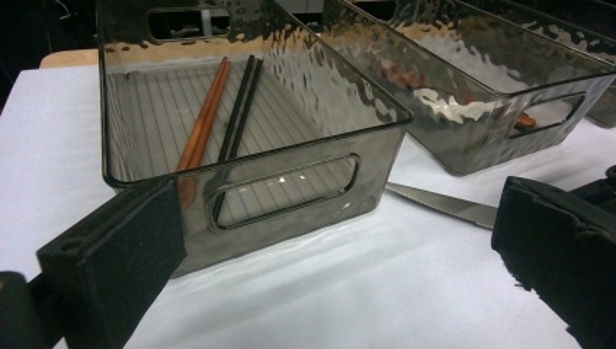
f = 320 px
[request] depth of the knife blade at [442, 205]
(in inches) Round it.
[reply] 9
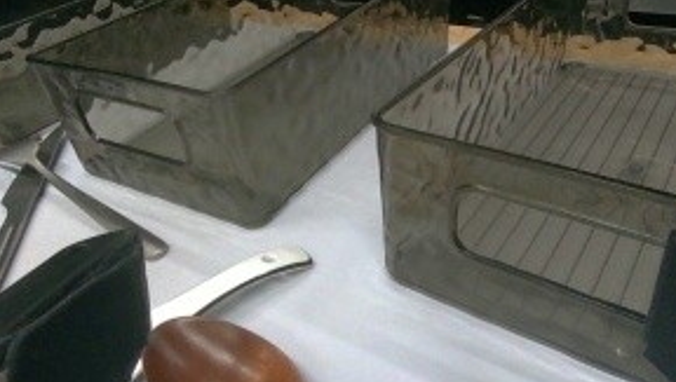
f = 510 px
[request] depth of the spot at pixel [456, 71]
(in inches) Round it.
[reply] 9
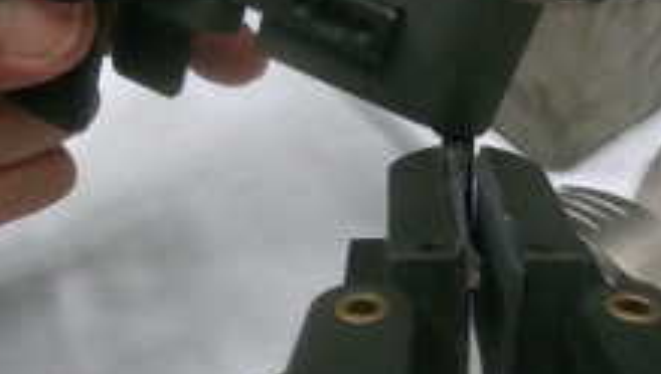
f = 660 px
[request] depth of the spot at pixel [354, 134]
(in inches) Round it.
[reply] 11
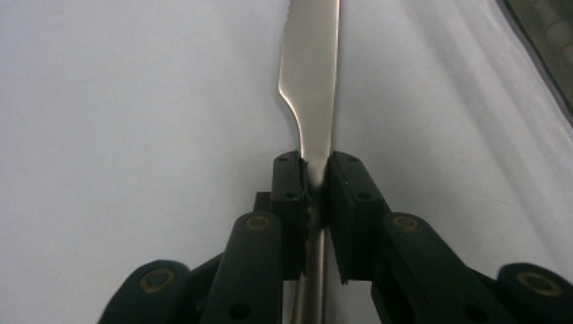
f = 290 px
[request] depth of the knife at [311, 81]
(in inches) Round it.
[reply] 4
